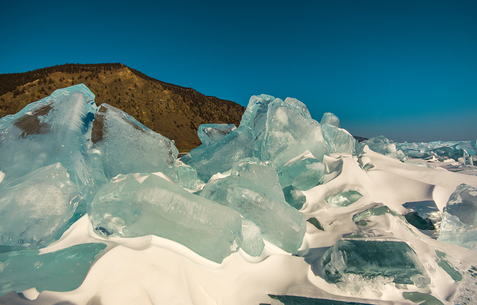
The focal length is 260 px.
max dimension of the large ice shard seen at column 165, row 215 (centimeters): 90
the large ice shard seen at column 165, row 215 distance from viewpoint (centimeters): 156
